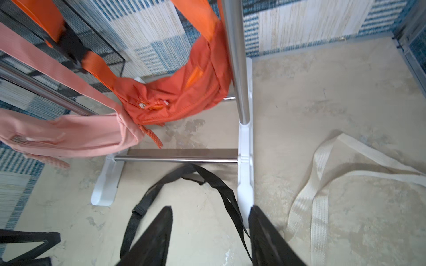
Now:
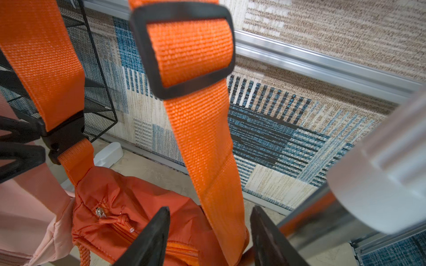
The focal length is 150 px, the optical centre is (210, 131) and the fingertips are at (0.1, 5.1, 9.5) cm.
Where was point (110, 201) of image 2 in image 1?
[144, 96]
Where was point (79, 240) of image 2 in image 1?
[143, 127]
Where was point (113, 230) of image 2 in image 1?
[156, 110]
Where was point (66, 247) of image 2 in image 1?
[139, 133]
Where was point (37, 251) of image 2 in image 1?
[124, 133]
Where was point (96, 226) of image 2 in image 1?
[145, 111]
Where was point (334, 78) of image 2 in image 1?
out of view
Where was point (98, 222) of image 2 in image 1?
[144, 110]
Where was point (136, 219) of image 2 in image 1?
[166, 98]
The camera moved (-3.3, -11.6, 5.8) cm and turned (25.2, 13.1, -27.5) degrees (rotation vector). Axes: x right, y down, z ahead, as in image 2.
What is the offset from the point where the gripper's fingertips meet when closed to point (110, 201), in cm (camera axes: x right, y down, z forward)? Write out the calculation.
Match in image 1: (144, 96)
Lens distortion: small, but non-square pixels can throw off triangulation
Estimated depth ≈ 23.6 cm
Right of the camera ≈ -15.8 cm
Down from the camera ≈ 10.3 cm
From the fingertips = (right, down, depth) - fingertips = (-15.8, 10.3, 23.6) - (0.1, 5.1, 9.5) = (-15.9, 5.2, 14.1) cm
Between the fingers? no
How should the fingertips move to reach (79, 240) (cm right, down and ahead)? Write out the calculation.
Match in image 1: (143, 127)
Lens distortion: small
Without the rotation = (143, 127) rotated by (-25.2, -13.1, 27.5) degrees = (88, 151)
Parallax in y = 151 - 240 = -89 px
Pixels from centre = 151 - 131 = 20 px
Depth = (focal length · move down - pixels from centre · move ahead) / parallax = (150 · (-11.6) - 20 · 5.8) / (-89) = (-1740 - 116) / (-89) = -1856 / (-89) = 20.9 cm
Right of the camera ≈ -18.3 cm
Down from the camera ≈ 14.2 cm
From the fingertips = (right, down, depth) - fingertips = (-18.3, 14.2, 20.9) - (0.1, 5.1, 9.5) = (-18.4, 9.1, 11.4) cm
Between the fingers? no
